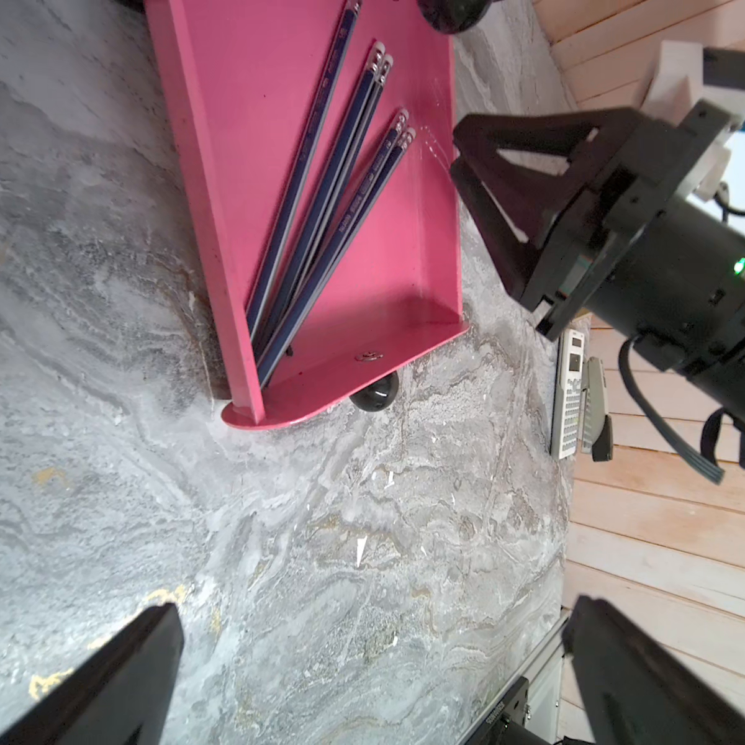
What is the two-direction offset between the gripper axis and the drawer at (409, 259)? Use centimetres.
To line the gripper up with the drawer at (409, 259) in its own frame, it should move 2.3 cm to the right and 3.1 cm up.

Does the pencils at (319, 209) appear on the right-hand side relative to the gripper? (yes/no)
no

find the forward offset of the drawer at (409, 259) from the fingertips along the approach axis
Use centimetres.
About 21.6 cm, forward only.

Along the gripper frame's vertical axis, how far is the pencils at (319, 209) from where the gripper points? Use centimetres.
The up/down offset of the pencils at (319, 209) from the tool axis, in the gripper's frame, is 6.5 cm up.

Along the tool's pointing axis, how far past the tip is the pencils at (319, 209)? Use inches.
6.4 in more.

